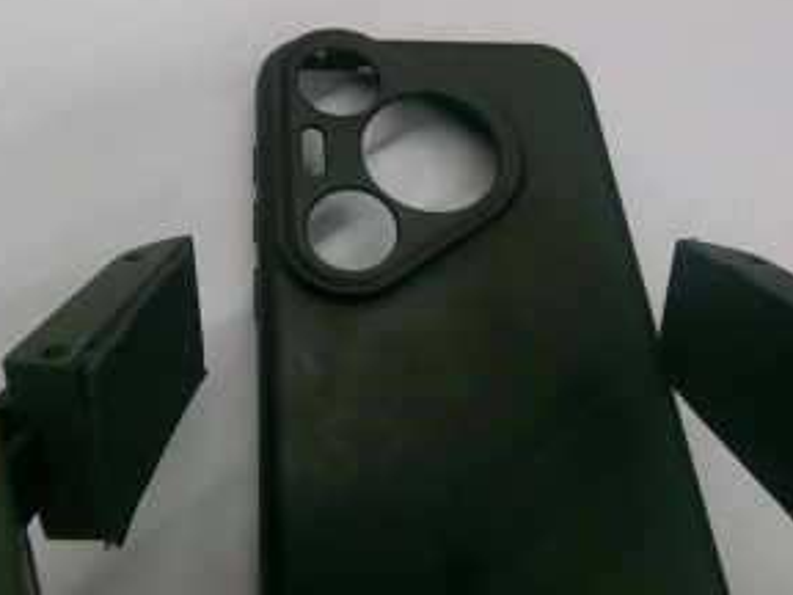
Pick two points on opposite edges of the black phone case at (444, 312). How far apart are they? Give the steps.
Physical size ≈ 7.7 cm
Edges: (257, 312), (648, 312)
Size in the image = 648 - 257 = 391 px
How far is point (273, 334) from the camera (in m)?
0.110
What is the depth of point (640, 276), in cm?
12.3
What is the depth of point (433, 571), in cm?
9.7
